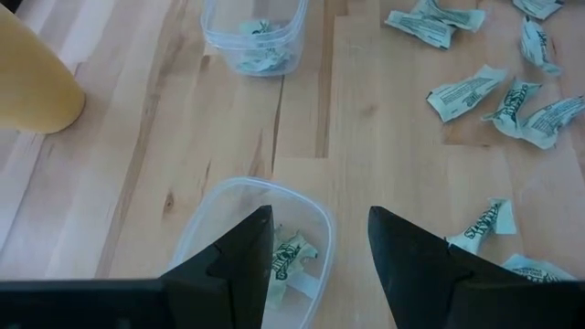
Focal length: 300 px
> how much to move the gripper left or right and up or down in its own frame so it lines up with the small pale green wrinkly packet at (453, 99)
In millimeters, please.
Right by 115 mm, then up by 27 mm.
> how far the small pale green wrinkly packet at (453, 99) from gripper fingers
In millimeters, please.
184 mm.
